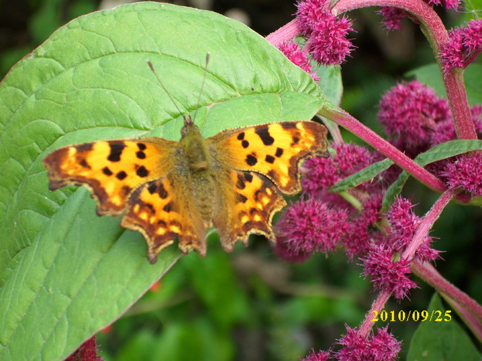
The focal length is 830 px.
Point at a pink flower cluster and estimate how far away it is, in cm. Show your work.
Position in the image: (412, 115)
Opposite edges: (405, 82), (420, 151)
Size in the image = √((420 − 405)² + (151 − 82)²) = 71 px
Actual size ≈ 1.4 cm
Depth = focal length × actual size / size in the image = 830 × 1.4 / 71 = 16.4 cm
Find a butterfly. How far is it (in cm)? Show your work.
Position in the image: (192, 179)
Opposite edges: (51, 190), (326, 155)
Size in the image = √((326 − 51)² + (190 − 155)²) = 277 px
Actual size ≈ 4.6 cm
Depth = focal length × actual size / size in the image = 830 × 4.6 / 277 = 13.8 cm
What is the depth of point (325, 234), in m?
0.152
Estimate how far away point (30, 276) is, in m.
0.126
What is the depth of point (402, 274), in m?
0.134
